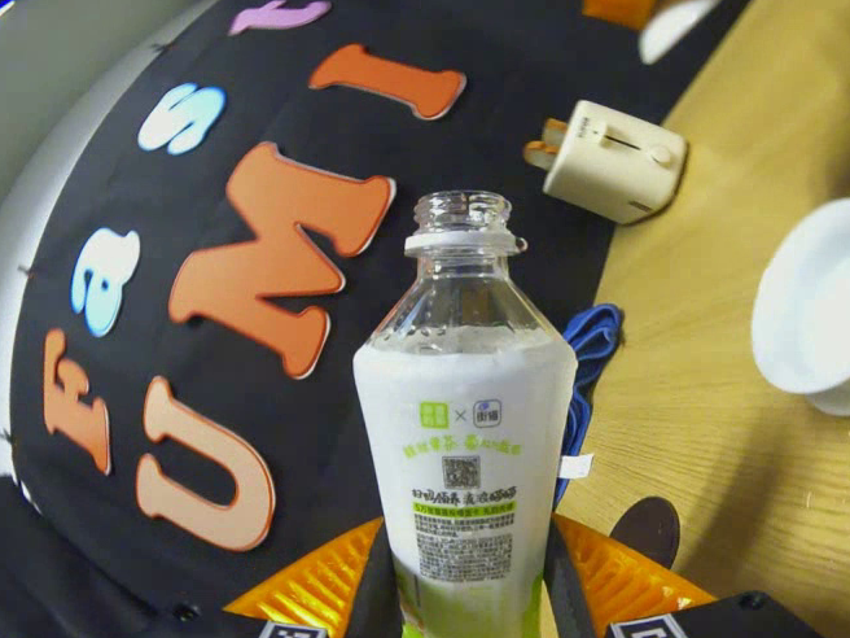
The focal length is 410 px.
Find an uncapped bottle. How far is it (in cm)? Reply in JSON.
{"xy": [467, 435], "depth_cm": 8.8}
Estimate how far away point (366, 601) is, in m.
0.08
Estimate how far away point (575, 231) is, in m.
0.61
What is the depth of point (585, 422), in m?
0.40
